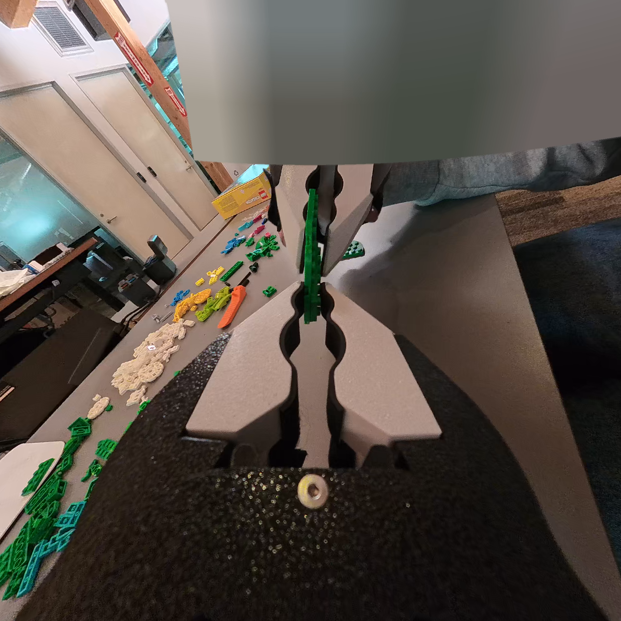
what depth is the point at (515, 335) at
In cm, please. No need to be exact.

15

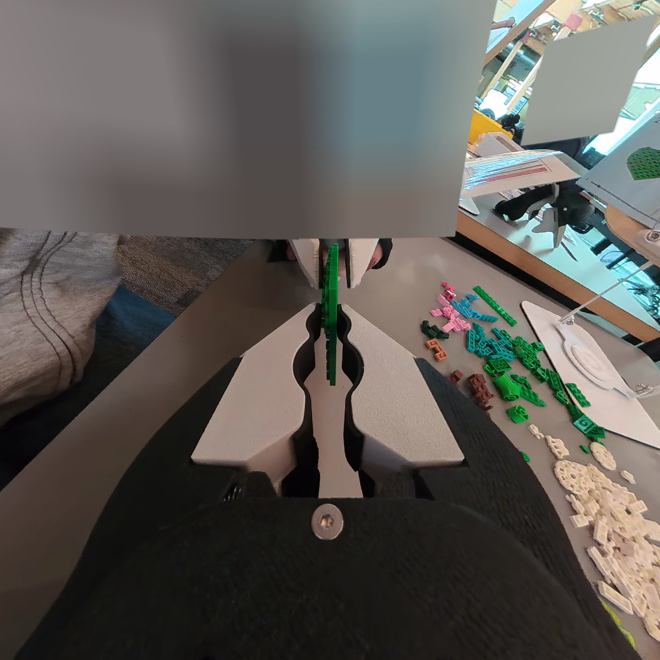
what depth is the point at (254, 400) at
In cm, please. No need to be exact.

8

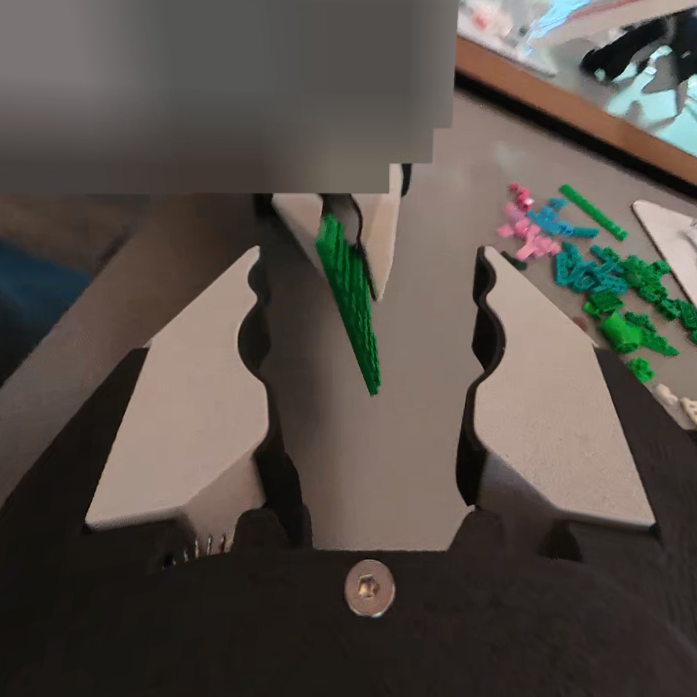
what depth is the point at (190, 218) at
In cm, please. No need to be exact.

24

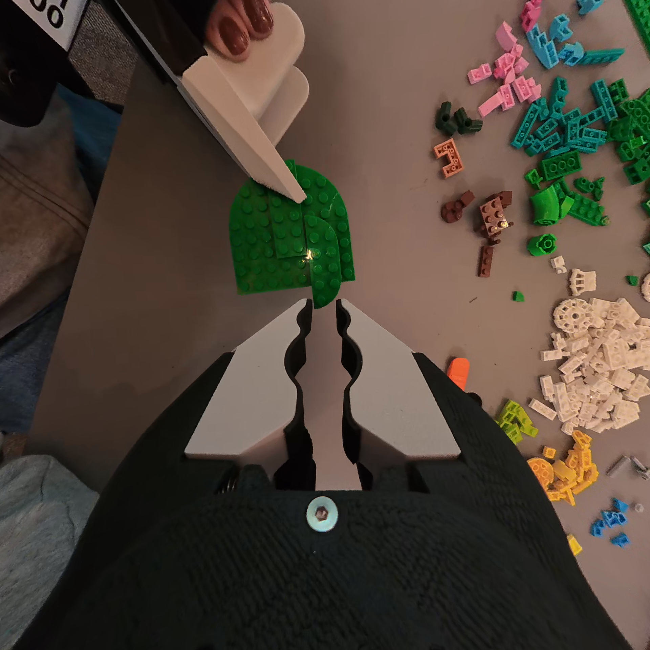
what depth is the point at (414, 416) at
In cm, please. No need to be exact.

7

